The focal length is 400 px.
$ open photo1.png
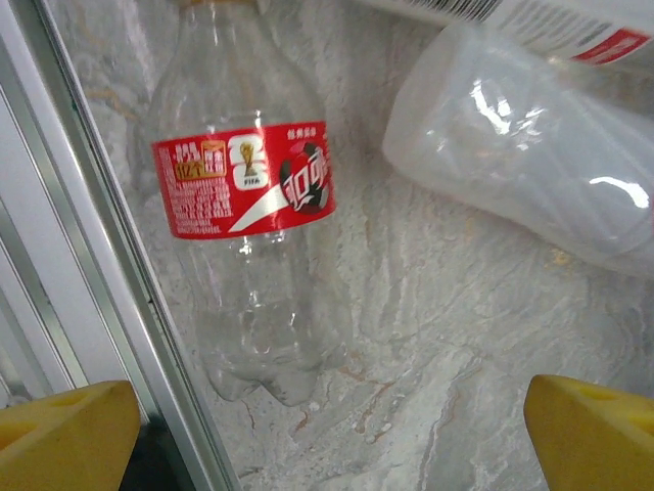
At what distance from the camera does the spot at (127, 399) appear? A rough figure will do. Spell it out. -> Eighty-nine millimetres.
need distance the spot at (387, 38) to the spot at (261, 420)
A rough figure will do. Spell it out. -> One hundred ninety-three millimetres.
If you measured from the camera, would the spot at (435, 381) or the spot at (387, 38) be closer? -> The spot at (387, 38).
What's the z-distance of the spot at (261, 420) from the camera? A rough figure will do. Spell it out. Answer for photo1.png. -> Two hundred ten millimetres.
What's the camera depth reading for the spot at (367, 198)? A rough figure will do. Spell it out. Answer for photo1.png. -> One hundred eighty millimetres.
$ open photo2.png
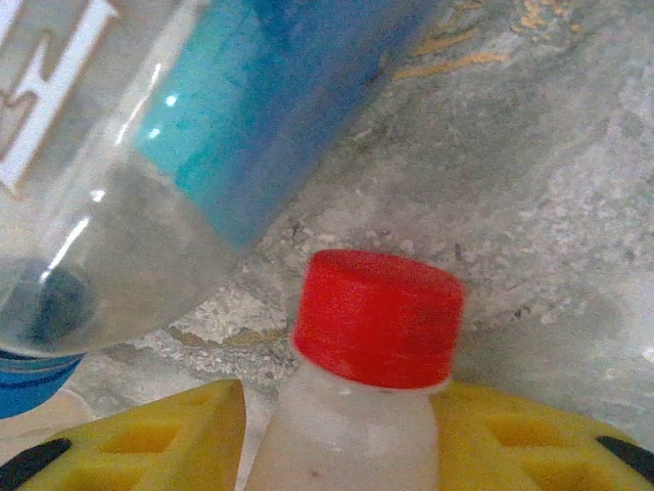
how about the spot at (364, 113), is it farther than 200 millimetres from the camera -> No.
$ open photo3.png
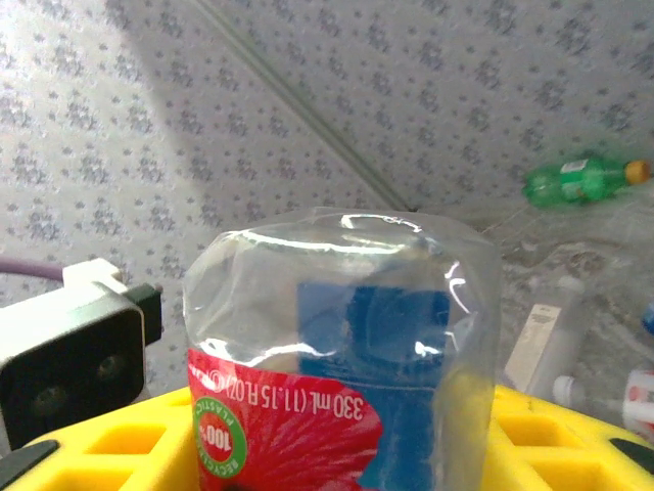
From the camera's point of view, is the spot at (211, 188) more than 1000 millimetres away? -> No.
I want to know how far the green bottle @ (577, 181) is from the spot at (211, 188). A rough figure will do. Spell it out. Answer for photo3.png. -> Six hundred one millimetres.
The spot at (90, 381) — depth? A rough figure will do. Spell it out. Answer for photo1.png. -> One hundred ninety-one millimetres.
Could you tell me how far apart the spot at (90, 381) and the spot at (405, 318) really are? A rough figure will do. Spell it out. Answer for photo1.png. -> One hundred fifty-six millimetres.
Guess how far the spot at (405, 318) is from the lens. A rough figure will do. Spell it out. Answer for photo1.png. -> One hundred ninety-seven millimetres.
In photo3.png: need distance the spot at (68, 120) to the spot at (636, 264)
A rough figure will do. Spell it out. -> Eight hundred thirty-six millimetres.
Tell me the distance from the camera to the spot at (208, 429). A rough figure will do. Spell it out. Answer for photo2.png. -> Seventy-one millimetres.
